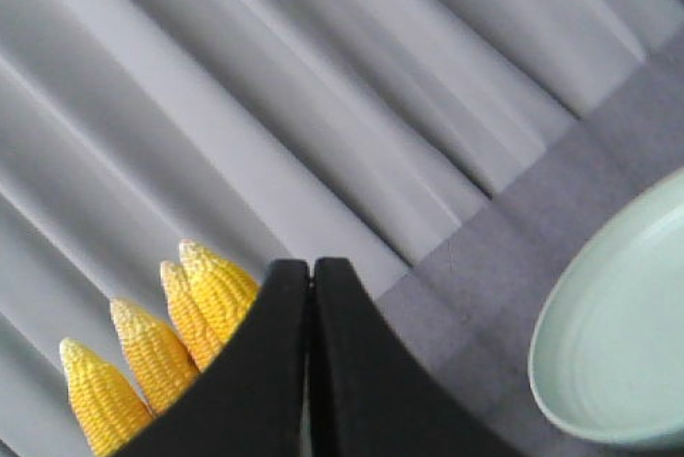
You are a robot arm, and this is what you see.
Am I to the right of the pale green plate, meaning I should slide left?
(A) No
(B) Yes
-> A
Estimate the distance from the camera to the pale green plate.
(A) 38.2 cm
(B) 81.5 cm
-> A
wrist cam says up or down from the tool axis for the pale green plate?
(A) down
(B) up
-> A
